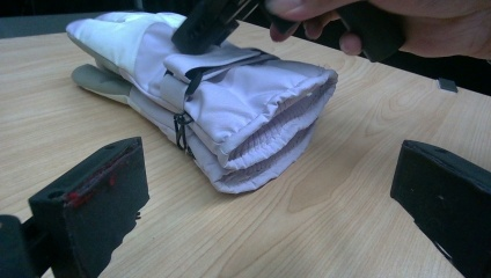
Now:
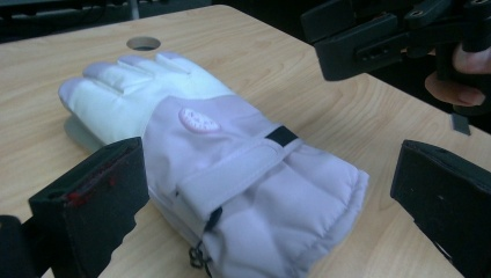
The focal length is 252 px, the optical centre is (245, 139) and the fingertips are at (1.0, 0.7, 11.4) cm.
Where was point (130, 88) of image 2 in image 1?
[131, 18]
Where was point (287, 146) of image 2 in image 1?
[263, 55]
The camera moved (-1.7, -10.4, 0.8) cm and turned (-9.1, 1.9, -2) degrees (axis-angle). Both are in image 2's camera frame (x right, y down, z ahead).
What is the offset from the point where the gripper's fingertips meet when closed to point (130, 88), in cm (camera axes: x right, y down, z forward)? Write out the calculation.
Match in image 1: (131, 18)
Lens distortion: small
Without the rotation = (131, 18) rotated by (9.1, -1.9, 2) degrees = (114, -43)
Shift in y = -43 - 88 = -131 px
Pixels from centre = -43 - 139 = -182 px
Depth = (focal length * move down - pixels from centre * move ahead) / shift = (252 * (-10.4) - (-182) * 0.8) / (-131) = (-2620.8 - (-145.6)) / (-131) = -2475.2 / (-131) = 18.9 cm
Right of the camera = (x - centre x) * depth / focal length = (130 - 245) * 18.9 / 252 = -8.6 cm
Down from the camera = (y - centre y) * depth / focal length = (88 - 139) * 18.9 / 252 = -3.8 cm
From the fingertips = (right, down, depth) - fingertips = (-8.6, -3.8, 18.9) - (1.0, 0.7, 11.4) = (-9.6, -4.5, 7.5) cm
Would the fingertips close on that exact spot? no
